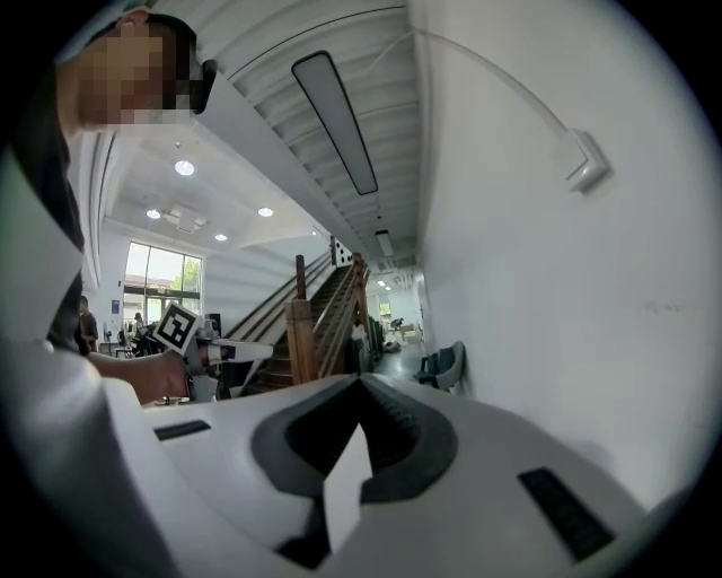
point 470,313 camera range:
0.96 m
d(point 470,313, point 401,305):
3.65 m
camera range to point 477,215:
0.66 m
